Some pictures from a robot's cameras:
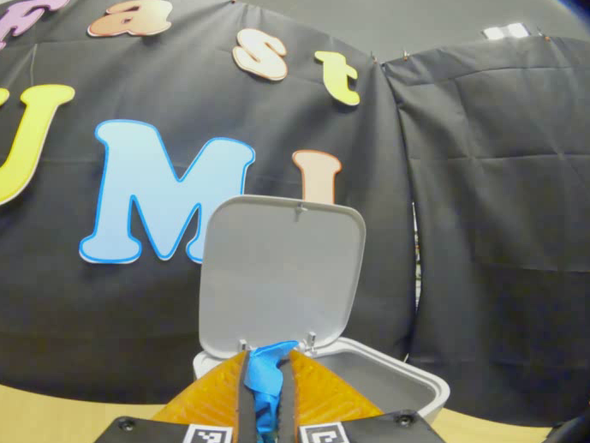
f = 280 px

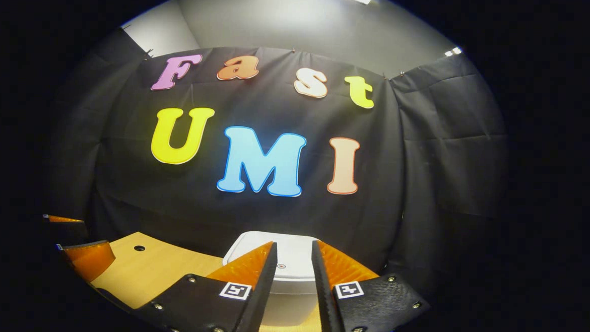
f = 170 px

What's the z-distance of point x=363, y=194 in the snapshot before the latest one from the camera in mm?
862

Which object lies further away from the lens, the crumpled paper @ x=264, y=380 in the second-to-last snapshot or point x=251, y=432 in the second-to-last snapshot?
crumpled paper @ x=264, y=380 in the second-to-last snapshot

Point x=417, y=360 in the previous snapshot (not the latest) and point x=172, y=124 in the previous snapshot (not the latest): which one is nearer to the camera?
point x=172, y=124 in the previous snapshot (not the latest)

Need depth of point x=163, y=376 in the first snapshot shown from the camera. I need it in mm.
461

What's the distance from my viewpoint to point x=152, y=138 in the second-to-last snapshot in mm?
508

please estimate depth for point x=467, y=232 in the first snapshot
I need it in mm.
727

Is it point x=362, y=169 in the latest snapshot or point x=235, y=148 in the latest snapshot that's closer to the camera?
point x=235, y=148 in the latest snapshot

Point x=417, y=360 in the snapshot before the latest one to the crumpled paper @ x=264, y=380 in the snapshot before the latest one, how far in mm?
907

